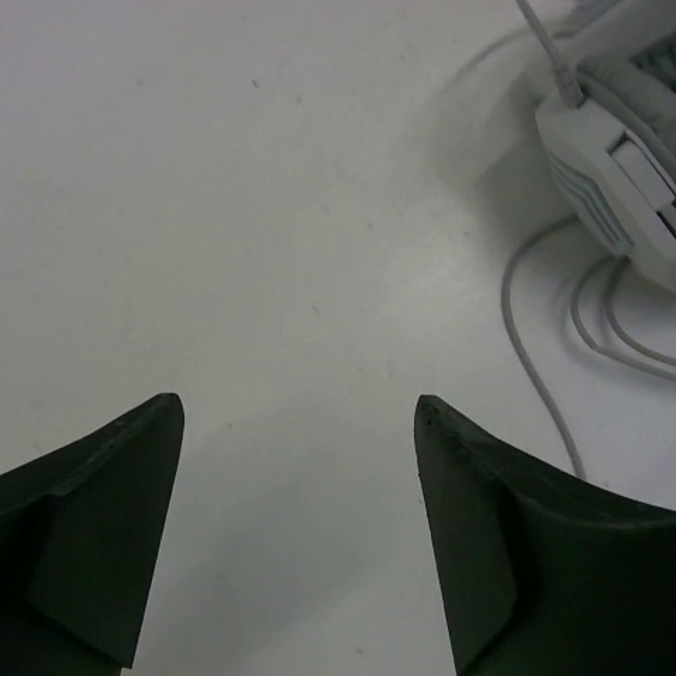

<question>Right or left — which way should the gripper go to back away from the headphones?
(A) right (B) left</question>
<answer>(B)</answer>
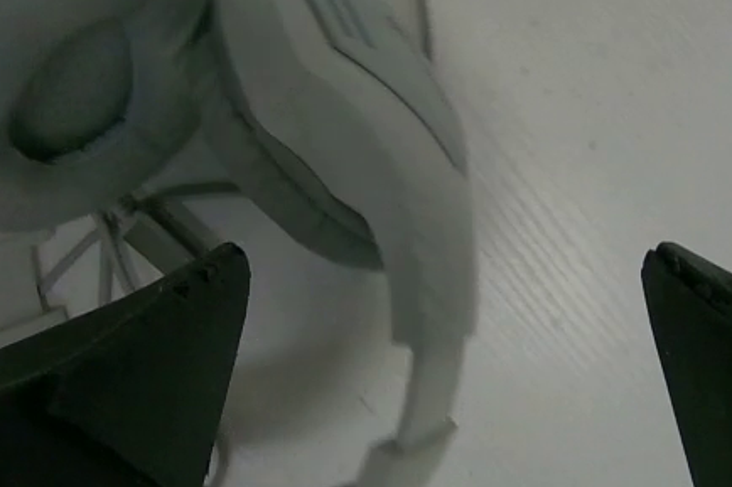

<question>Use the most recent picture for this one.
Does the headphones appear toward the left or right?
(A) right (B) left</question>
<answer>(B)</answer>
